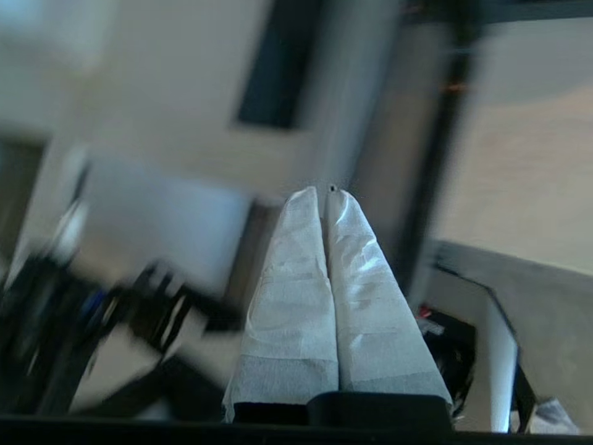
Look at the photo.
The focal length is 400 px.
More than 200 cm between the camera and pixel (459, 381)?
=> no
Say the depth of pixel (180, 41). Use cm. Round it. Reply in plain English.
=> About 77 cm.
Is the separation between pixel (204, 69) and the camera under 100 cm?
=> yes
